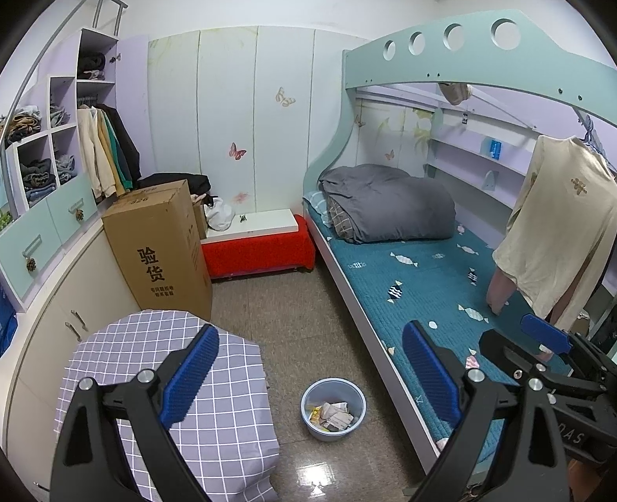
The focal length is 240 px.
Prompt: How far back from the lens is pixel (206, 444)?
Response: approximately 29.7 centimetres

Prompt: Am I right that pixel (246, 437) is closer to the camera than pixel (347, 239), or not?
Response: yes

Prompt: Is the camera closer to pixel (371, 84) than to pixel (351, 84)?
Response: yes

